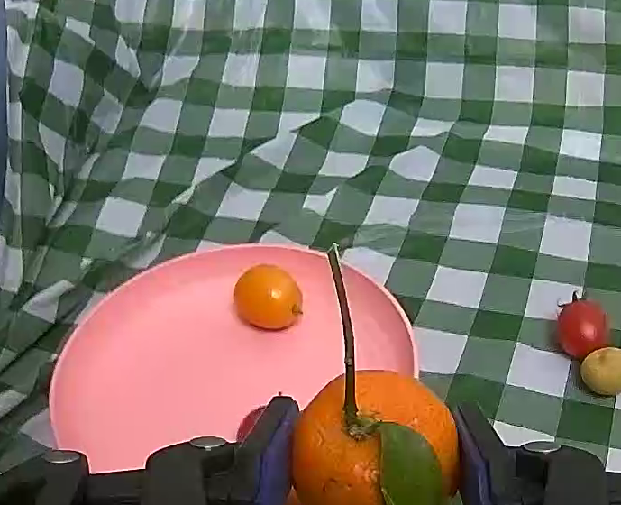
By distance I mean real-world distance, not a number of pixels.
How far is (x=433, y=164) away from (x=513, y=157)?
63 millimetres

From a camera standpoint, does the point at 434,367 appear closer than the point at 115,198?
Yes

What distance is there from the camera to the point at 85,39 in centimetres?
52.5

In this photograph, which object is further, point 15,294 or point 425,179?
point 425,179

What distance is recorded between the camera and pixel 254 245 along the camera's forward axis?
0.42m

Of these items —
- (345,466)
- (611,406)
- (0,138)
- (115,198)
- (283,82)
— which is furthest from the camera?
(283,82)

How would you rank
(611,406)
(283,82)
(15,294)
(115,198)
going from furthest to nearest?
1. (283,82)
2. (115,198)
3. (15,294)
4. (611,406)

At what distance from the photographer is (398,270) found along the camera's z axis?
1.422ft

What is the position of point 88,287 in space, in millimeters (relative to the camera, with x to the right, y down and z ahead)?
(-148, 23, 433)

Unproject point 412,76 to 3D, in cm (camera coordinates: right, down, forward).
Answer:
(8.8, -15.6, 57.6)

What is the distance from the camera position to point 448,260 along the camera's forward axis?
1.417ft

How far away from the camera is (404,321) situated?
358 millimetres

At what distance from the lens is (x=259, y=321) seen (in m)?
0.39

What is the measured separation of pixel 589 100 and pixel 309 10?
26.4 centimetres

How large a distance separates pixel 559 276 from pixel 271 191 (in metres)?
0.22

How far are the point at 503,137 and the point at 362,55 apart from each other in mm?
153

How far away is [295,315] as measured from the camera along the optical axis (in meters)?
0.39

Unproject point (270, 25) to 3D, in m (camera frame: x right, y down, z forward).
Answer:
(-0.039, -0.209, 0.599)

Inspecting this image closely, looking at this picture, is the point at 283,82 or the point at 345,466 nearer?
the point at 345,466

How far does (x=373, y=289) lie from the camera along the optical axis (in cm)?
38.3

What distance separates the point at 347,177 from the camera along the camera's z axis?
1.675 ft

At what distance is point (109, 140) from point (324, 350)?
0.986 ft

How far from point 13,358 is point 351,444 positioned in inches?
13.30
